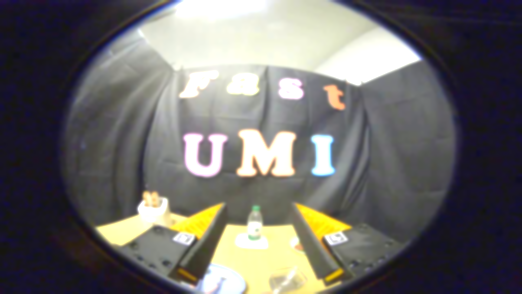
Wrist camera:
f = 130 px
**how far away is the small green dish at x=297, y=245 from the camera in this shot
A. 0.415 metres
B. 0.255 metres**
A

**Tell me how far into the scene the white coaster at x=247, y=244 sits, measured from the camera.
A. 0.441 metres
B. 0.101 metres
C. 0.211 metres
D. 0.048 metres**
A

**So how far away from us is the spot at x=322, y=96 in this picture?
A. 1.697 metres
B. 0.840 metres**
B

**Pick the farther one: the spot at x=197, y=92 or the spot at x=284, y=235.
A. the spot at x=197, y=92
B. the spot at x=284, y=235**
A

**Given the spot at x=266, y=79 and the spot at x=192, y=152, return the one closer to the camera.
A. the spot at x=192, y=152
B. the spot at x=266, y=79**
A

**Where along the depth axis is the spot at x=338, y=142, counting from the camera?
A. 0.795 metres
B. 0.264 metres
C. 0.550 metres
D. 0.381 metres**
A

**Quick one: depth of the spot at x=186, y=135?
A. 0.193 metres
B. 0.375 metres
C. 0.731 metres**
C

